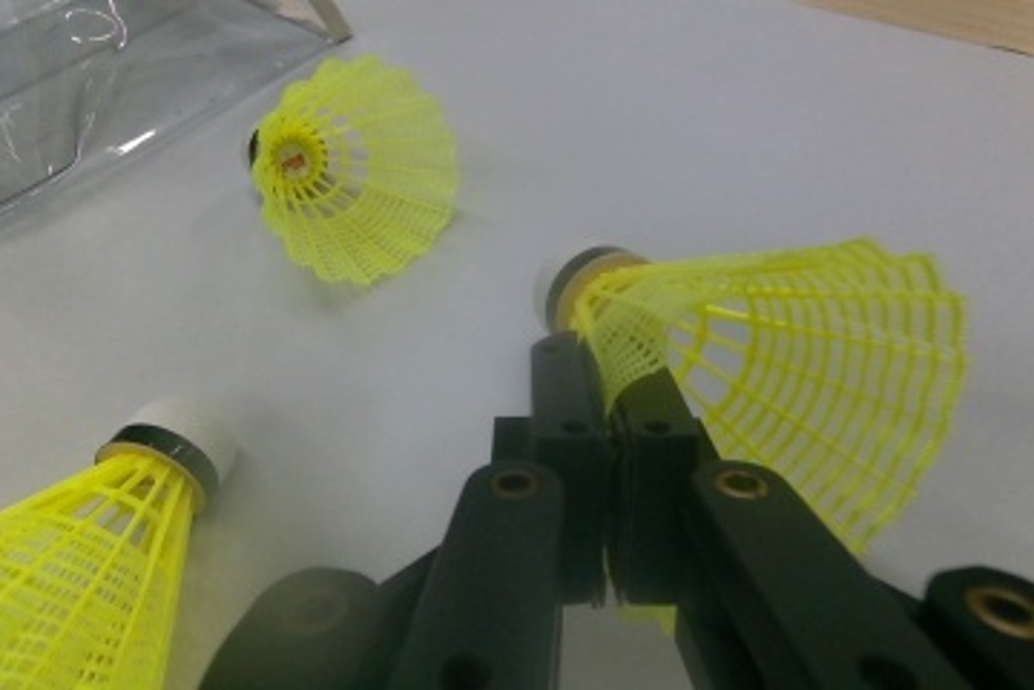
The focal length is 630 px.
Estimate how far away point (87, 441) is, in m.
0.18
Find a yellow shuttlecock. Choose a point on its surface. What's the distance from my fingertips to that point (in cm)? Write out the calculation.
Where the fingertips would meet: at (583, 380), depth ≈ 11.2 cm
Yellow shuttlecock: at (354, 165), depth ≈ 22.0 cm
Forward = object depth - fingertip depth = 22.0 - 11.2 = 10.8 cm
Right of the fingertips ≈ -7.2 cm
Down from the fingertips ≈ -7.0 cm
Total distance = sqrt(forward^2 + right^2 + down^2) = sqrt(10.8^2 + (-7.2)^2 + (-7.0)^2) = 14.7 cm
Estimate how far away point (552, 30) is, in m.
0.29
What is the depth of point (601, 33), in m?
0.28
